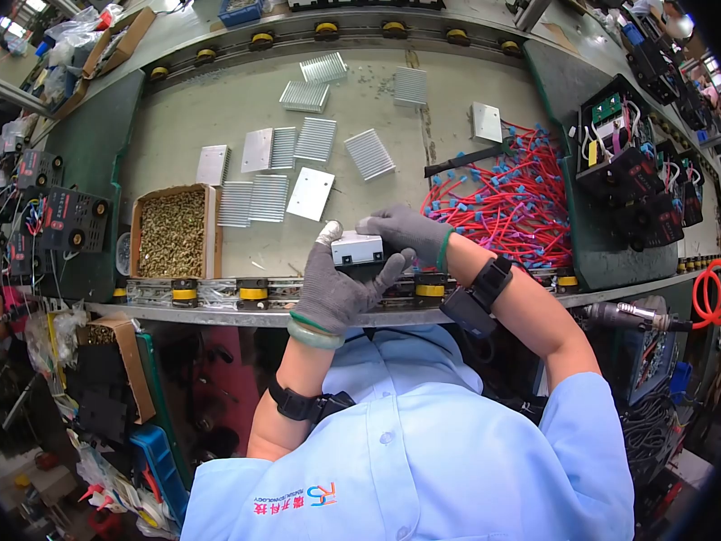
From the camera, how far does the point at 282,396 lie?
29.8 centimetres

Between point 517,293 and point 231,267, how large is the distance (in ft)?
1.567

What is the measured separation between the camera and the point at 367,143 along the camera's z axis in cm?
45.7

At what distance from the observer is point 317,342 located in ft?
0.976

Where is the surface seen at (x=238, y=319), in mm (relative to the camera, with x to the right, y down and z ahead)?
(-192, 79, 403)

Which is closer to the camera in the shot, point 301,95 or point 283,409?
point 283,409

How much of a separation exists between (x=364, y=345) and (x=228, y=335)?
0.546 metres

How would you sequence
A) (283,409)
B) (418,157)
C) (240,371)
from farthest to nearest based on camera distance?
(240,371)
(418,157)
(283,409)

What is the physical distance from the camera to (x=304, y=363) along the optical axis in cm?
30.4

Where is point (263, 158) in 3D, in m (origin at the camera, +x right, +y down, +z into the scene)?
(-0.172, -0.200, 0.443)

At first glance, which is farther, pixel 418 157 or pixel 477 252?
pixel 418 157

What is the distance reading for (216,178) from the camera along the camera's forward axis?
457mm

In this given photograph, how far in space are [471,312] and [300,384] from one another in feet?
0.714

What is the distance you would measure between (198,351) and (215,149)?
0.581 meters

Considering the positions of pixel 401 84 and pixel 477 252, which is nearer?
pixel 477 252

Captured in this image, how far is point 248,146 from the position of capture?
447 millimetres

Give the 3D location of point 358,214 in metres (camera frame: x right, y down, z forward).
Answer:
(-0.004, -0.099, 0.481)

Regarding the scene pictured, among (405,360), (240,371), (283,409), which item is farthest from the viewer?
(240,371)

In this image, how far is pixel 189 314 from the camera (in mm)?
405

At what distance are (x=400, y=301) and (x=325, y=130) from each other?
328 millimetres

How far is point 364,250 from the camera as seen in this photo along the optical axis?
333 millimetres

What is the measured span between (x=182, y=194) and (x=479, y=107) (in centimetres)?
63.1

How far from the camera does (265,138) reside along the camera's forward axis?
1.458 ft
